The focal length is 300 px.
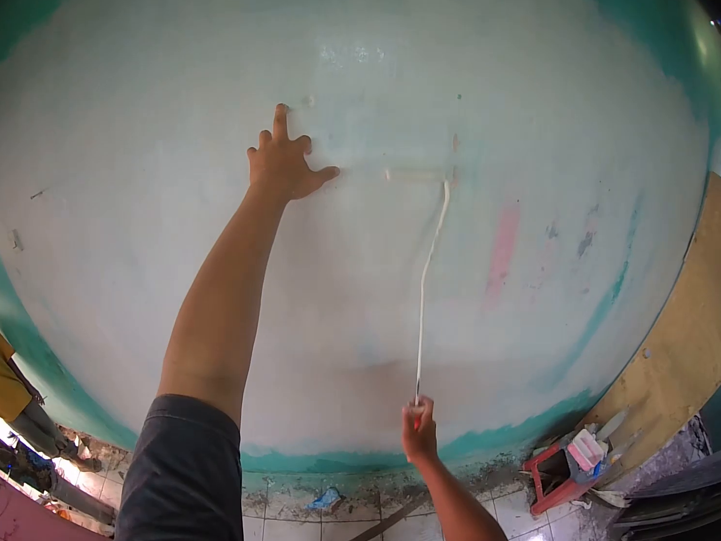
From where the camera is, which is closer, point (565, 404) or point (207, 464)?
point (207, 464)

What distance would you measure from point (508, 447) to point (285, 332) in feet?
4.95

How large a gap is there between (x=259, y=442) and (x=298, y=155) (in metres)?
1.13

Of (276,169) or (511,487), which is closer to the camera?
(276,169)

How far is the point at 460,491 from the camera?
38.1 centimetres

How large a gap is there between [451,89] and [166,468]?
24.88 inches

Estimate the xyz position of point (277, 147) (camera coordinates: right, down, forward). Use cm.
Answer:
(-11.7, -17.9, 39.4)

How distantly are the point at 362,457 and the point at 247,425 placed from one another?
56.0 centimetres

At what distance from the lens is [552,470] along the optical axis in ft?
3.74

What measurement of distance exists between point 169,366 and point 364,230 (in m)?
0.45

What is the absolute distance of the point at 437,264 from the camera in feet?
2.13

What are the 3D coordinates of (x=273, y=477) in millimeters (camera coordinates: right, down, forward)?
(-447, 1104, 1270)

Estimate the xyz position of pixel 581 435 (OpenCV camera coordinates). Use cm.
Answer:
(105.9, 74.1, 95.4)

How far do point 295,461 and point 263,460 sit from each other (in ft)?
0.52

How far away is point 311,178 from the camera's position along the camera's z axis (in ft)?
1.33

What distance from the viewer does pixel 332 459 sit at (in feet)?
3.89

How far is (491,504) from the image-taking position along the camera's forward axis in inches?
45.02

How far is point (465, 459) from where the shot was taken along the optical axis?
1316 millimetres

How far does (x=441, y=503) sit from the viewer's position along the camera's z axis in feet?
1.28

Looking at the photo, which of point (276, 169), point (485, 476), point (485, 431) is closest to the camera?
point (276, 169)

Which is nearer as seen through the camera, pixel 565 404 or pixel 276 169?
pixel 276 169

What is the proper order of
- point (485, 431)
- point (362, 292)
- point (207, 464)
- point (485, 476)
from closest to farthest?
1. point (207, 464)
2. point (362, 292)
3. point (485, 431)
4. point (485, 476)

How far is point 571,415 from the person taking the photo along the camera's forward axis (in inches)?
51.54
